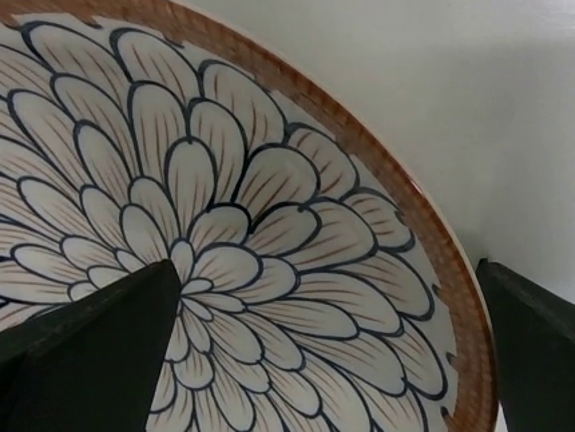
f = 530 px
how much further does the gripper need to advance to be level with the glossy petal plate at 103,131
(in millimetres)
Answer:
About 25 mm along the axis.
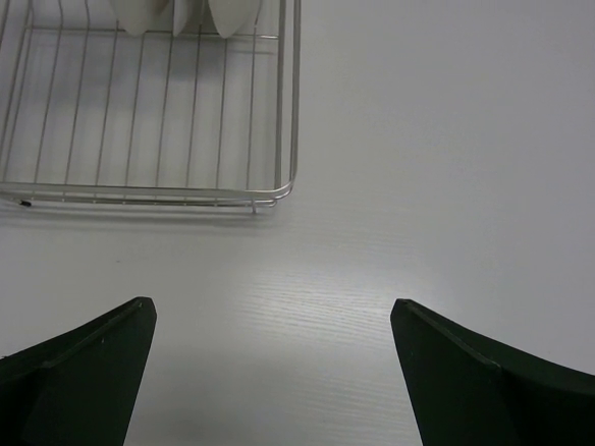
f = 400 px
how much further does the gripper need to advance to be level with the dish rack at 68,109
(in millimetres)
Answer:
About 322 mm along the axis.
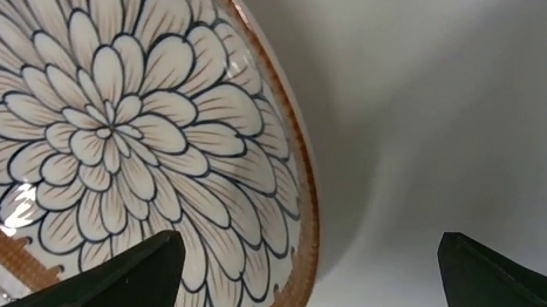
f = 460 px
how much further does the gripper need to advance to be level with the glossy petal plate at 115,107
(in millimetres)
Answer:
About 62 mm along the axis.
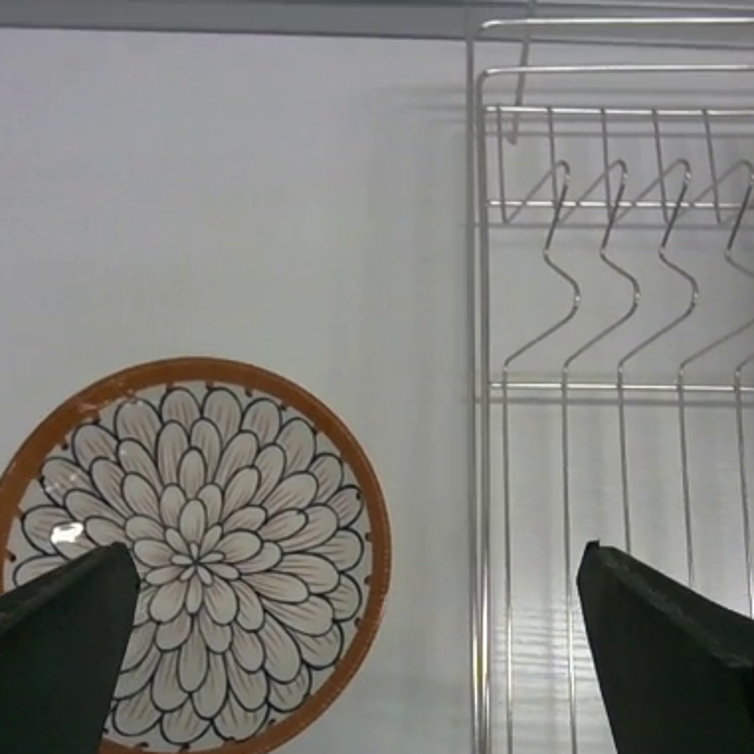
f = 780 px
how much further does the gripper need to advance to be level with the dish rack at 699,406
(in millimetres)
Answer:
About 215 mm along the axis.
